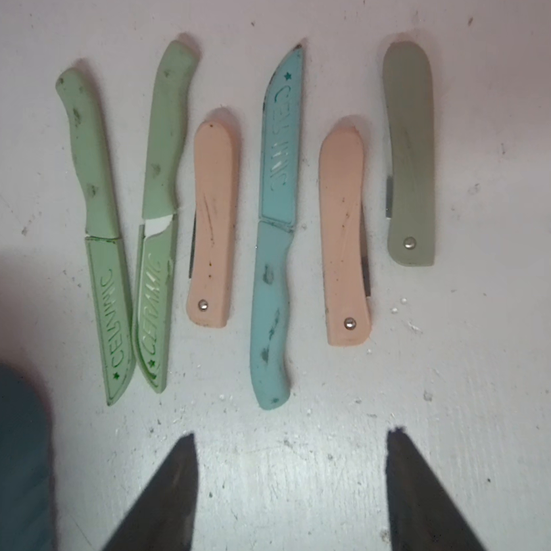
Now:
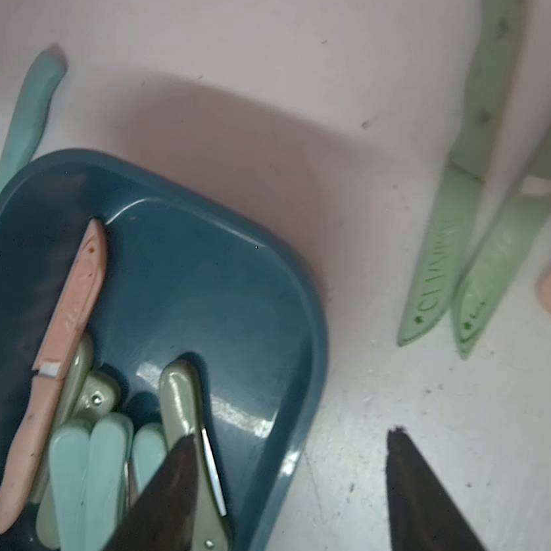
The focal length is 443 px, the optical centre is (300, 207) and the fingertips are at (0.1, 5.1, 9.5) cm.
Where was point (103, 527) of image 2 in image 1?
out of view
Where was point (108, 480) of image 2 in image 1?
out of view
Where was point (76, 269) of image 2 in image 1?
out of view
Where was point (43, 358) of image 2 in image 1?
out of view
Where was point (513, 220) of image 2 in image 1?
[149, 261]
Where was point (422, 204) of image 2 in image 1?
[87, 277]
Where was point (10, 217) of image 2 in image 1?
out of view
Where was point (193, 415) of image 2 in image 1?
out of view
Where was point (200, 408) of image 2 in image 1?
out of view
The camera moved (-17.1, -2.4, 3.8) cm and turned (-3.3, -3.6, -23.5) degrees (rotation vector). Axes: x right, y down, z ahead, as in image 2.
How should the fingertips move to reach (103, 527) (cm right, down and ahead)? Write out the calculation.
Same point in image 1: out of view, so can't triangulate
Depth by eye ≈ 23.8 cm
Right of the camera ≈ -10.6 cm
Down from the camera ≈ 16.0 cm
From the fingertips = (right, down, depth) - fingertips = (-10.6, 16.0, 23.8) - (0.1, 5.1, 9.5) = (-10.7, 10.9, 14.3) cm
Between the fingers? no
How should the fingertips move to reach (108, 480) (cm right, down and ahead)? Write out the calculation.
Same point in image 1: out of view, so can't triangulate
Depth by eye ≈ 23.7 cm
Right of the camera ≈ -10.2 cm
Down from the camera ≈ 13.6 cm
From the fingertips = (right, down, depth) - fingertips = (-10.2, 13.6, 23.7) - (0.1, 5.1, 9.5) = (-10.3, 8.5, 14.2) cm
Between the fingers? no
